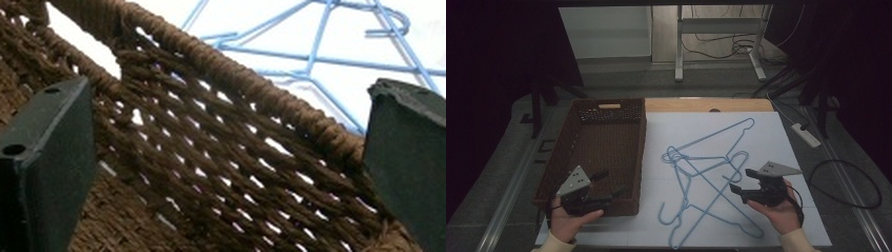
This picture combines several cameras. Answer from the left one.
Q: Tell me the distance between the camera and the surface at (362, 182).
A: Close to 5.4 inches.
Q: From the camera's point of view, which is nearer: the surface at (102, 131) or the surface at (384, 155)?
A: It's the surface at (384, 155).
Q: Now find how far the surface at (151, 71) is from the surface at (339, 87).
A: 8.0 inches
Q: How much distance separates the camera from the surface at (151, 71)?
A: Depth: 7.7 inches.
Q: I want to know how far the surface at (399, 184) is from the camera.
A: 3.8 inches from the camera.
